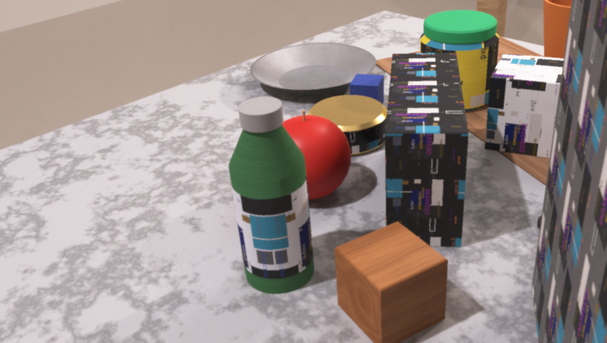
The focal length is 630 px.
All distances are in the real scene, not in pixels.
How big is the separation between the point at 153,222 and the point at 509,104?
35.4cm

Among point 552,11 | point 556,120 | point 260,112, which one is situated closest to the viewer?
point 556,120

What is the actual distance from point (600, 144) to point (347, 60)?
0.611 meters

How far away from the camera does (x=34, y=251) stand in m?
0.550

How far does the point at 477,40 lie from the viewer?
674mm

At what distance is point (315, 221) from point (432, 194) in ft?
0.380

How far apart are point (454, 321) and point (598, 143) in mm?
204

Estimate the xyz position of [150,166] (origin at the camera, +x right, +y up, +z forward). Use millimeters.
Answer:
(-161, 5, 665)

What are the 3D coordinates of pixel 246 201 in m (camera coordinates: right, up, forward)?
(-0.040, -0.021, 0.440)

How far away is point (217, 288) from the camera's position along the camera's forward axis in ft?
1.604

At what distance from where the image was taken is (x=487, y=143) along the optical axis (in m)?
0.635

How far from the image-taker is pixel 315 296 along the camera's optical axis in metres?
0.472

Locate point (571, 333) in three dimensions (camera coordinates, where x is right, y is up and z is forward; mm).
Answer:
(132, -80, 310)

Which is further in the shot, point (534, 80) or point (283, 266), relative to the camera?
point (534, 80)

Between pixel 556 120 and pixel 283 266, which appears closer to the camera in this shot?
pixel 556 120

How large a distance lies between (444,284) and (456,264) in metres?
0.072

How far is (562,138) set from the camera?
0.362m

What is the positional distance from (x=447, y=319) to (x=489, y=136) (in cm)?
24.9

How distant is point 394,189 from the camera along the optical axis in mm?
490

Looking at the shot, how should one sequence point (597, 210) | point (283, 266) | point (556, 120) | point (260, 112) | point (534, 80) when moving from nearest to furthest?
point (597, 210) < point (556, 120) < point (260, 112) < point (283, 266) < point (534, 80)

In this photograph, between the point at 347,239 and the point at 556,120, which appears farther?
the point at 347,239

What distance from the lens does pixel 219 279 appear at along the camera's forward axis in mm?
498

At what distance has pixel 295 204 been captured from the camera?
0.445 m
